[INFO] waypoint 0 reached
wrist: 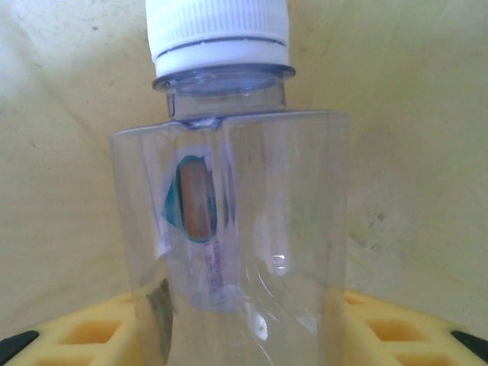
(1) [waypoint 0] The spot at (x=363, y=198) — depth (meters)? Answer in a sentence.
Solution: I'd estimate 0.265 m.
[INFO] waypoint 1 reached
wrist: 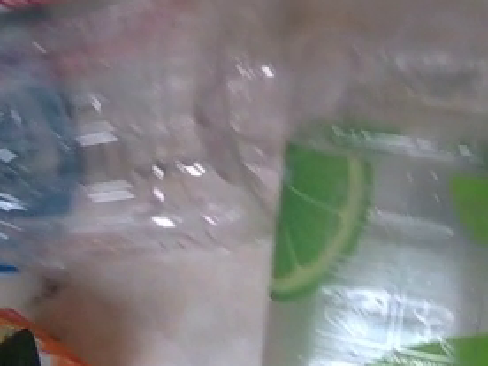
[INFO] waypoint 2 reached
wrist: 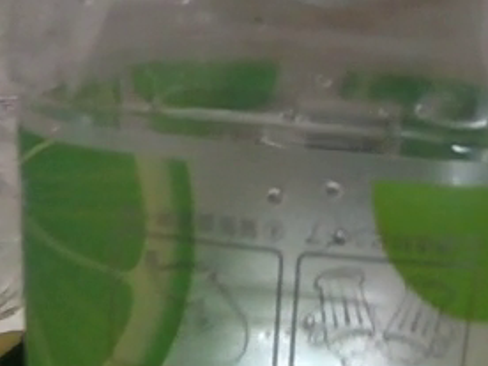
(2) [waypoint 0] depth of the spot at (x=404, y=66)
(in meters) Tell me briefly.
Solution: Looks like 0.261 m.
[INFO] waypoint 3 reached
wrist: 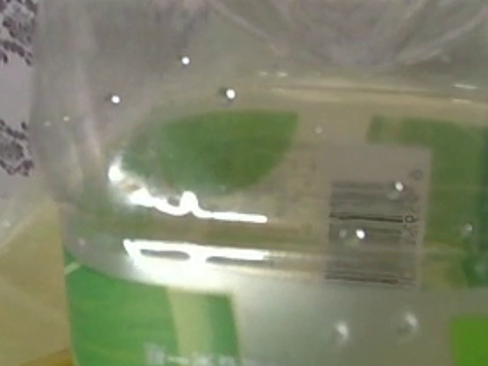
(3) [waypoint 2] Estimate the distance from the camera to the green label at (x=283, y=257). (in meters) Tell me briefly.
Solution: Approximately 0.059 m.
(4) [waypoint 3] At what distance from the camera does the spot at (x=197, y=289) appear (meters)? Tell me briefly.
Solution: 0.063 m from the camera.
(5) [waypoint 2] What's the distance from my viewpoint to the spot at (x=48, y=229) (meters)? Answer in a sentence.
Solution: It's 0.066 m away.
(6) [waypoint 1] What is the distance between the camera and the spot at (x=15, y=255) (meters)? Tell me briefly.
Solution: 0.174 m, roughly.
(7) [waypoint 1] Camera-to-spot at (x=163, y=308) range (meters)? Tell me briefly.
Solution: Roughly 0.220 m.
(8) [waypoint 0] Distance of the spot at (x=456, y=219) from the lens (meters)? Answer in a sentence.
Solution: It's roughly 0.253 m from the lens.
